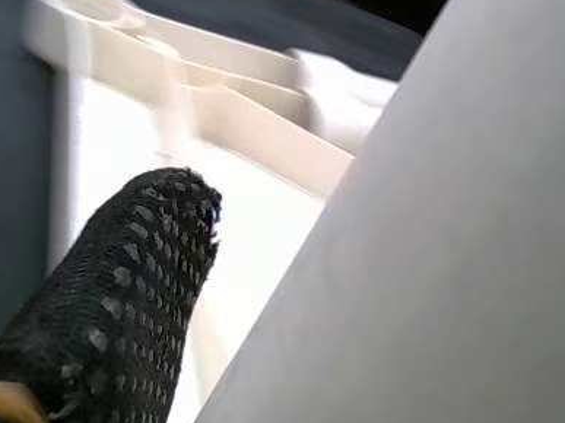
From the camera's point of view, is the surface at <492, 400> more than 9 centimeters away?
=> no
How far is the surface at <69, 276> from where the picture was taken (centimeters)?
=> 6.8
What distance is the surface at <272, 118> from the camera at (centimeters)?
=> 30.9
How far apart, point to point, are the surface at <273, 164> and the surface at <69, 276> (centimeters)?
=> 24.8
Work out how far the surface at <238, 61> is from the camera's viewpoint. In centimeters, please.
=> 36.4
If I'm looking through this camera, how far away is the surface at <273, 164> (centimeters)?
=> 31.3
